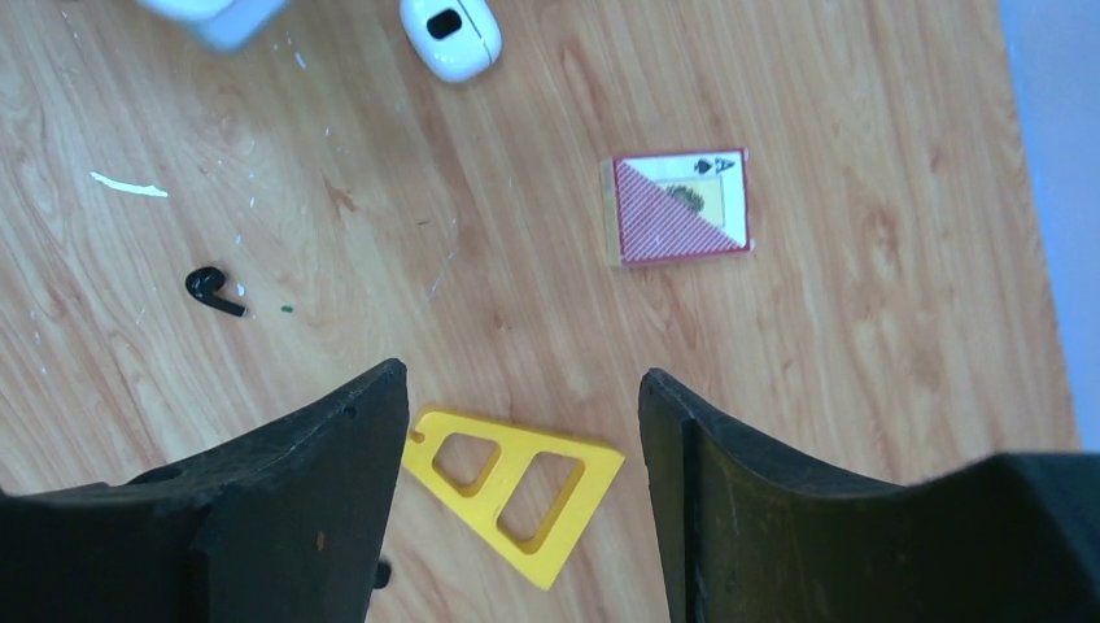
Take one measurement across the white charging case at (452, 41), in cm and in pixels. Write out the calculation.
Physical span ≈ 4.7 cm
Endpoints: (411, 41), (501, 41)
Apparent span = 501 - 411 = 90 px
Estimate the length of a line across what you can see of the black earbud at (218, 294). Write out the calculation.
Physical span ≈ 3.1 cm
Endpoints: (195, 271), (240, 316)
Apparent span = √((240 - 195)² + (316 - 271)²) = 64 px
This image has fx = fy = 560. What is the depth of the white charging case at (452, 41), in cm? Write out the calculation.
Depth = focal length × physical span / apparent span = 560 × 4.7 / 90 = 29.2 cm
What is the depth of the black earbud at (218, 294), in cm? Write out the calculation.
Depth = focal length × physical span / apparent span = 560 × 3.1 / 64 = 27.1 cm
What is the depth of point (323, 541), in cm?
9.1
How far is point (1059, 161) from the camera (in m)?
0.426
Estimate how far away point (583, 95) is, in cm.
33.8
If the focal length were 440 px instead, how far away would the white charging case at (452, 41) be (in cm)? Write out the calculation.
Depth = focal length × physical span / apparent span = 440 × 4.7 / 90 = 23.0 cm
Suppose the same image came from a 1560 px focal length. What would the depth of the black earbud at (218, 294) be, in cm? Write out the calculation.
Depth = focal length × physical span / apparent span = 1560 × 3.1 / 64 = 75.6 cm
